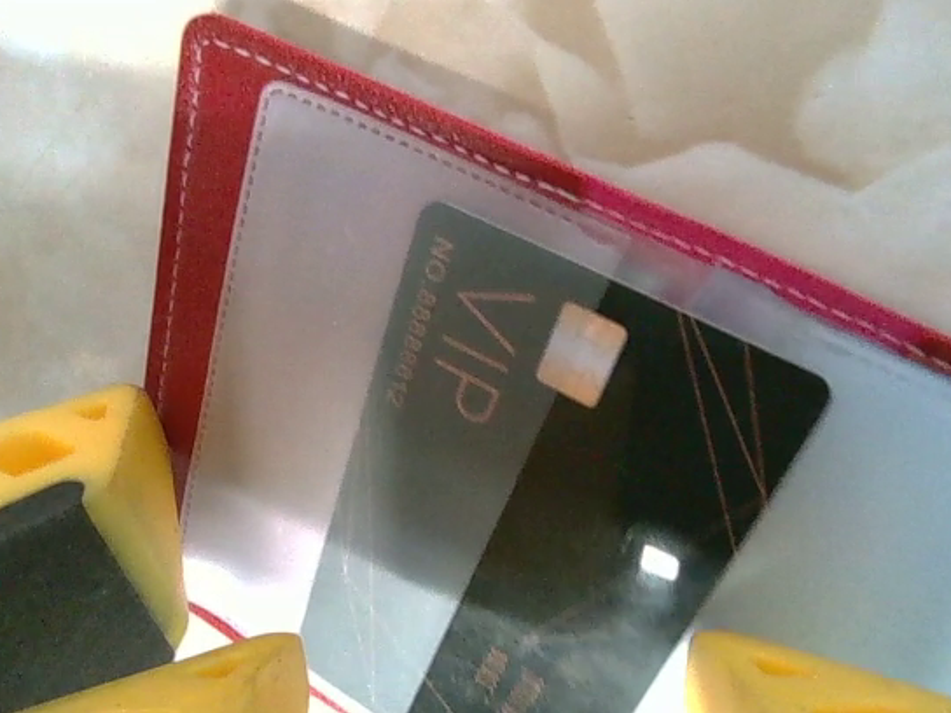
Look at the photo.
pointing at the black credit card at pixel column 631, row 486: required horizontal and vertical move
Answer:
17 millimeters to the right / 25 millimeters up
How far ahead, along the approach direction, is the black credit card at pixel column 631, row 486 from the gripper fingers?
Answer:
approximately 6 millimeters
